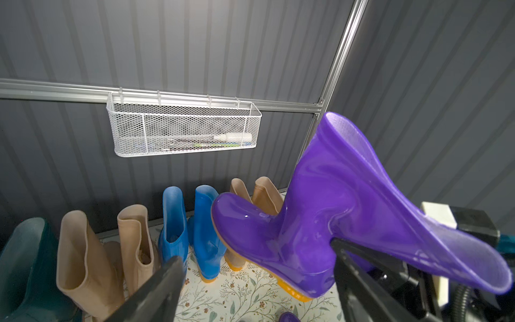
axial distance tip to the beige boot near x=90, y=272: 14 cm
Tool tip up/down in camera frame to the beige boot near x=90, y=272: down
sideways alignment to the beige boot near x=90, y=272: left: 29 cm
